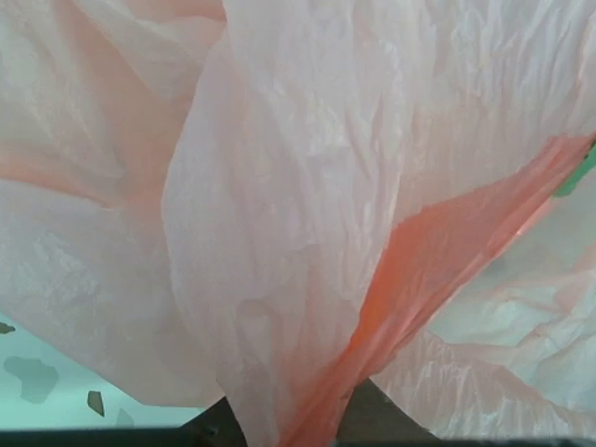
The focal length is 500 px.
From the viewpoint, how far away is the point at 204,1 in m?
0.214

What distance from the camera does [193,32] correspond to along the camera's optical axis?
0.217m

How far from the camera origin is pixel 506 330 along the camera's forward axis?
0.983 ft

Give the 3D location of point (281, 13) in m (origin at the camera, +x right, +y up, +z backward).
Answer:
(-0.006, 0.083, -0.202)

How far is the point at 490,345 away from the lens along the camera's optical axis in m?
0.301

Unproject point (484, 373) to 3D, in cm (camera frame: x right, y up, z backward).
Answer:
(11.6, -9.4, -29.6)

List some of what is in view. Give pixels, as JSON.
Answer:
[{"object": "pink bag", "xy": [300, 321]}]

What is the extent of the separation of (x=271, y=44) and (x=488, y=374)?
23.0 cm

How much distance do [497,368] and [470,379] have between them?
0.024 m

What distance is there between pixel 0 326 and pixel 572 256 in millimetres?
295

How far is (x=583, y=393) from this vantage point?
0.301 meters

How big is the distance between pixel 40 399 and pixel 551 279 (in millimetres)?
277

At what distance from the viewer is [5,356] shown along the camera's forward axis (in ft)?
0.608

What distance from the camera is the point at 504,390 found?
0.298 metres

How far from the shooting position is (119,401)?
20.4 cm
